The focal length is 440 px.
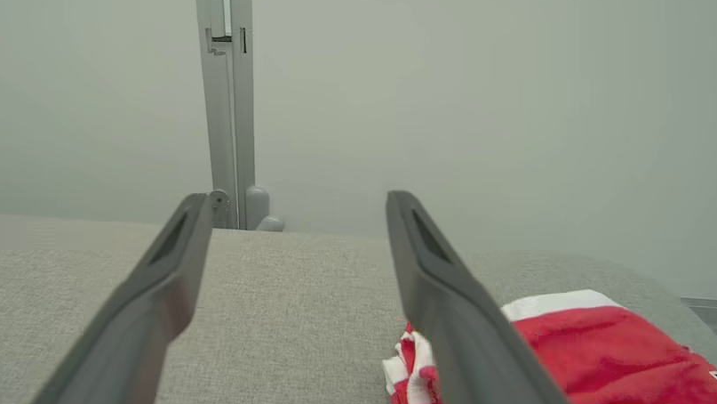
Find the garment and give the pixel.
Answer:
(603,367)

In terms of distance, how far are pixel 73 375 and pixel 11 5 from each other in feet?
2.04

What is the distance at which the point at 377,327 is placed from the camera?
13.01 inches

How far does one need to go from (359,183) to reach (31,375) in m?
0.43

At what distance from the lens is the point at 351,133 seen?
56.6cm

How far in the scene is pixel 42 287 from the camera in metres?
0.31

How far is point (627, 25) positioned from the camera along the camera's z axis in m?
0.50

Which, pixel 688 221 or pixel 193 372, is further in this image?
pixel 688 221

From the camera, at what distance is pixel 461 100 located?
542 mm

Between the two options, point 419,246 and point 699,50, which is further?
point 699,50

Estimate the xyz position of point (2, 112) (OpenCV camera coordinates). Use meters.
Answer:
(-0.506, -0.125, 0.538)

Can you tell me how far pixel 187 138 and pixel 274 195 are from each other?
0.15 meters

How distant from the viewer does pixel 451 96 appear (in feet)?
1.77

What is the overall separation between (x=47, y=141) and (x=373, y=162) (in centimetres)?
46.8

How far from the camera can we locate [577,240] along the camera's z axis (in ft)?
2.11

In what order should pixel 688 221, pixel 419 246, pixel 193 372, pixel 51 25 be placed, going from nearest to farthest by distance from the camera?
pixel 419 246 → pixel 193 372 → pixel 51 25 → pixel 688 221

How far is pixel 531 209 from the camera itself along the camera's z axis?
61.8cm

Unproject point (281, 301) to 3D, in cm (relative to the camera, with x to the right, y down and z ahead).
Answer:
(-6.0, 7.6, 33.8)
